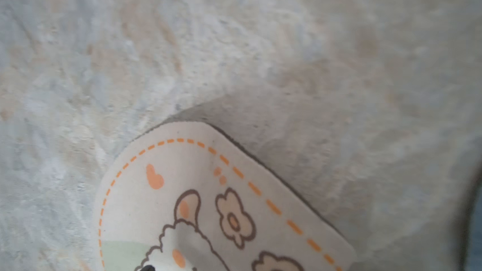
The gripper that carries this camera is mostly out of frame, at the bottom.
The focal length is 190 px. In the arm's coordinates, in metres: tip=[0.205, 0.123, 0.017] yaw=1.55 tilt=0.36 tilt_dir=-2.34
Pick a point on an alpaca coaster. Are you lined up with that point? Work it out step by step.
Alpaca coaster: at (197, 213)
Going straight down, the gripper lands at: (244, 269)
Error right in the image ≈ -0.025 m
Error up in the image ≈ 0.025 m
Image right, in the arm's axes = (cos(yaw), sin(yaw)) = (cos(1.55), sin(1.55)) = (0.021, 1.000)
Image up, in the arm's axes = (-sin(yaw), cos(yaw)) = (-1.000, 0.021)
Move = error right × image right + error up × image up = -0.025 × (0.021, 1.000) + 0.025 × (-1.000, 0.021) = (-0.026, -0.024) m
Goal = tip + move = (0.205, 0.123) + (-0.026, -0.024) = (0.179, 0.099) m
Distance to move = √((-0.026)² + (-0.024)²) = 0.035 m
Lined up (within 0.02 m)? 0.035 ≥ 0.02, so no
